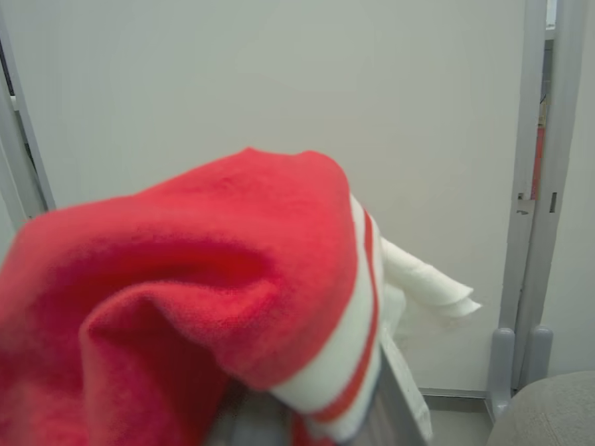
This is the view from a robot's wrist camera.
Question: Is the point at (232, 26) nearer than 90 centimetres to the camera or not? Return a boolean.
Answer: True

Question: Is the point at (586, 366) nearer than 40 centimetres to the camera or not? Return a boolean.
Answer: False

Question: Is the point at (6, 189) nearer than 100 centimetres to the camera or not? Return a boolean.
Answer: True

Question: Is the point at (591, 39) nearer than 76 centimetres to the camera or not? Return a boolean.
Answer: True

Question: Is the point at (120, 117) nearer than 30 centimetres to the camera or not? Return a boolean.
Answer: False

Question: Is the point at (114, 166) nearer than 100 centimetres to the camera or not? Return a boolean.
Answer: True

